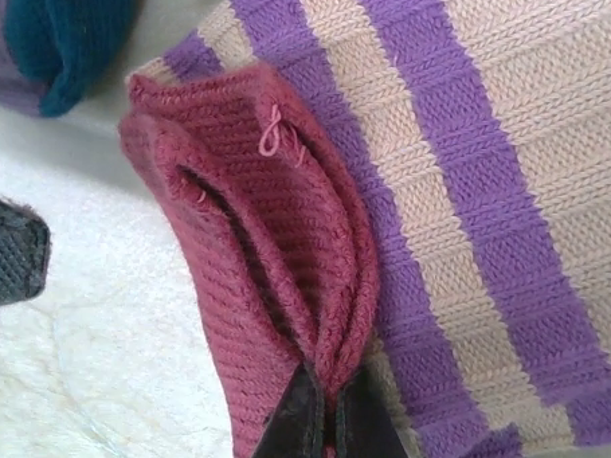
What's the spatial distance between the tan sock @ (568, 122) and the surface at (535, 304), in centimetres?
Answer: 2.7 cm
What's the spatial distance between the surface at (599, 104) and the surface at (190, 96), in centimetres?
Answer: 6.5 cm
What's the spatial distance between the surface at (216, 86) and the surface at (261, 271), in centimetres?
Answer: 3.2 cm
